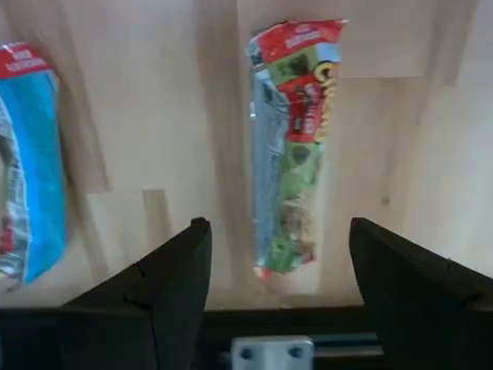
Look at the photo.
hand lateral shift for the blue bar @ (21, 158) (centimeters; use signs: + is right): -11
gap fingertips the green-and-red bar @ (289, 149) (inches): 2
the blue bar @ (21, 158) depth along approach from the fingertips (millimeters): 40
